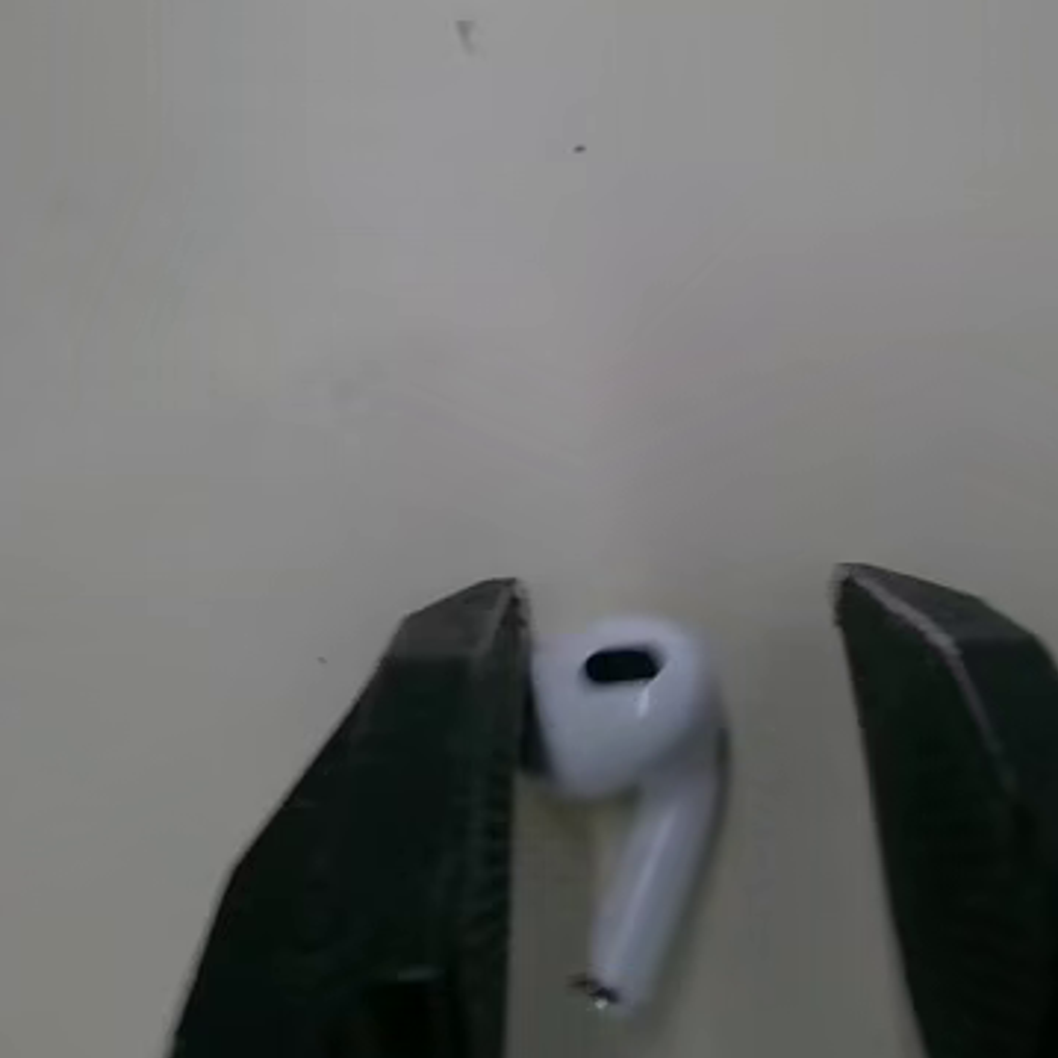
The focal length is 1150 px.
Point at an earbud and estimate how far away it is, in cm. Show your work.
Location: (629, 711)
Opposite edges: (612, 619), (666, 954)
Size in the image = sqrt((666 - 612)**2 + (954 - 619)**2) = 339 px
Physical size ~ 2.8 cm
Depth = focal length * physical size / size in the image = 1150 * 2.8 / 339 = 9.5 cm
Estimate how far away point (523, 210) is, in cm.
10.8
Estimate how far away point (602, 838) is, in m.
0.097
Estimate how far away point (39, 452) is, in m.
0.105
